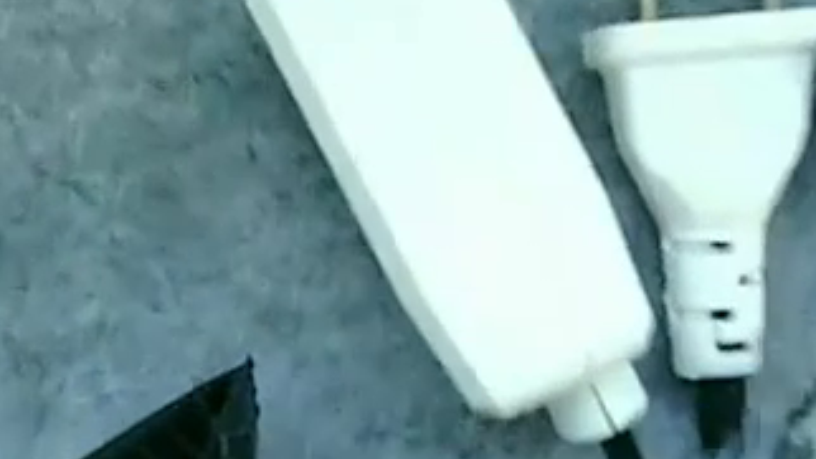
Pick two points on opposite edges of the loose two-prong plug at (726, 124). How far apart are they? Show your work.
Real size: about 2.0 cm
Opposite edges: (607, 98), (805, 142)
Size in pixels = sqrt((805 - 607)^2 + (142 - 98)^2) = 203 px
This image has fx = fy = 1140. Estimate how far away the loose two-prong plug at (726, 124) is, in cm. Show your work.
Depth = focal length * real size / size in pixels = 1140 * 2.0 / 203 = 11.2 cm
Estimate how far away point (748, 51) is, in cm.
11.6
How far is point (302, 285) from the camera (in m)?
0.13
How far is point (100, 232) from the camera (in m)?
0.13
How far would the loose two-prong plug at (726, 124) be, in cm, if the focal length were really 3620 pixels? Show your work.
Depth = focal length * real size / size in pixels = 3620 * 2.0 / 203 = 35.7 cm
